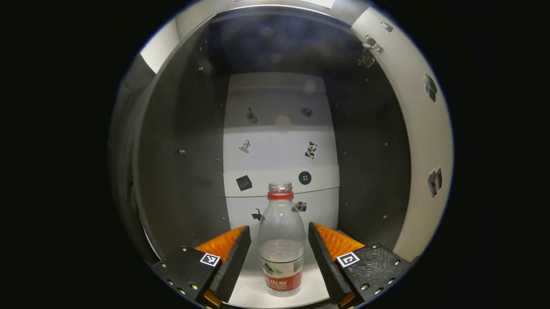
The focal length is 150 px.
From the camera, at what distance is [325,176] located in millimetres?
414

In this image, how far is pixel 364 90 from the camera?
248mm

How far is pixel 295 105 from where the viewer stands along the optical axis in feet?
1.464

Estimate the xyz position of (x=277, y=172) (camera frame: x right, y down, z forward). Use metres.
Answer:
(0.007, 0.059, 0.406)

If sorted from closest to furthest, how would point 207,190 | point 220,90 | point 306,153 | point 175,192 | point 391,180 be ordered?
point 175,192, point 391,180, point 207,190, point 220,90, point 306,153

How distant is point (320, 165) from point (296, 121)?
6.82 inches

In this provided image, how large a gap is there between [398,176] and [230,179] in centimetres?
39.5

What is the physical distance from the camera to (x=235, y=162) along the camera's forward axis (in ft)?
1.298

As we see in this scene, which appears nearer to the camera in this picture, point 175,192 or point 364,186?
point 175,192

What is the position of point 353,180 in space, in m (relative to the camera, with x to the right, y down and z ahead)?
(0.198, 0.074, 0.322)

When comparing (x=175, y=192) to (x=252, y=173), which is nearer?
(x=175, y=192)

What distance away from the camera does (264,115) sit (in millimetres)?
431

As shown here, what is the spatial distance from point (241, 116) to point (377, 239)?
1.687 ft

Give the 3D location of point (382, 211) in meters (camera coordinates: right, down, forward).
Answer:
(0.212, 0.129, 0.205)

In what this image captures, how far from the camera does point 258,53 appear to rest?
30.9 centimetres

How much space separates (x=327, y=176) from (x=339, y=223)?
0.581 ft

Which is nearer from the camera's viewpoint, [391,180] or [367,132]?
[391,180]

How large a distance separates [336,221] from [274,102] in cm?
48.2

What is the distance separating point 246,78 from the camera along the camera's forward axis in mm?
436

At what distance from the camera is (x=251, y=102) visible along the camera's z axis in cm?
43.2

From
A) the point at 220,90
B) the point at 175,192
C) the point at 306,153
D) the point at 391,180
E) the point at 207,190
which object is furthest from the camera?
the point at 306,153

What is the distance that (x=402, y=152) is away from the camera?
0.170 m

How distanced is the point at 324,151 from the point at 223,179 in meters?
0.315
